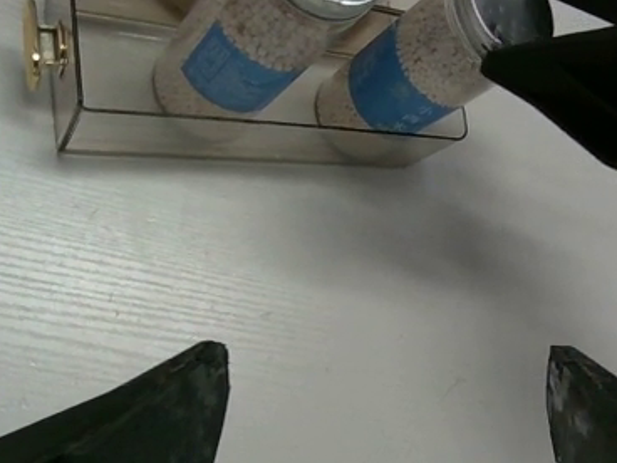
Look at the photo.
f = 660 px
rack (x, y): (x=103, y=128)
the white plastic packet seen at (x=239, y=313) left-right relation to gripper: No white plastic packet in this image.
